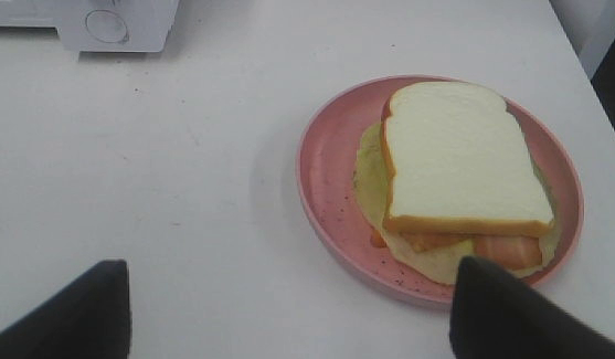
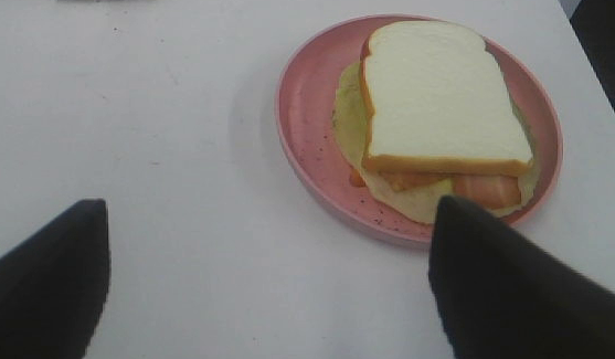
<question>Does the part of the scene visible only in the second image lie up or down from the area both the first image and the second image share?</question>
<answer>down</answer>
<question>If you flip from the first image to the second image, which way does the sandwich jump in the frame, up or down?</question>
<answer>up</answer>
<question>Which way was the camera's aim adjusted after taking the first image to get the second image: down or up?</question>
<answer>down</answer>
